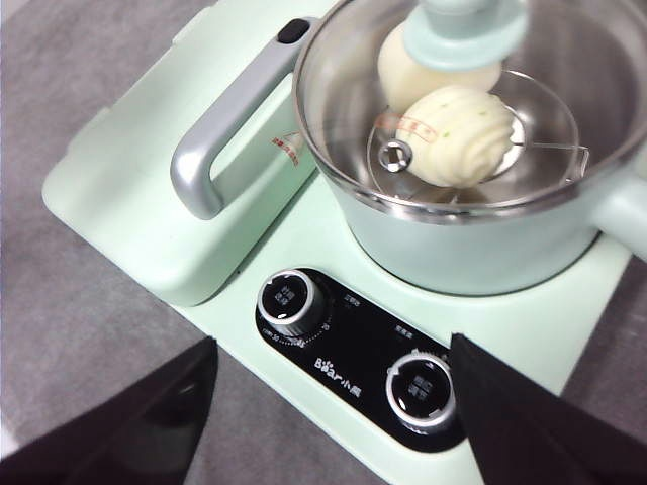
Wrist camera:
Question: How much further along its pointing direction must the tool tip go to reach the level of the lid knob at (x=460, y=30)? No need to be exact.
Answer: about 0.09 m

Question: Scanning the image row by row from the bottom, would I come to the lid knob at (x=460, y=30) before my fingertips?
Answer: no

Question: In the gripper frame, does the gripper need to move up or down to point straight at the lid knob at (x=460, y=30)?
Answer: up

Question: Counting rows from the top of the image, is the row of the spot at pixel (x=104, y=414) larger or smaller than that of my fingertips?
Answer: larger

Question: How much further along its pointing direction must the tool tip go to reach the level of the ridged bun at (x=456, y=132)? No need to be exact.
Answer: about 0.12 m

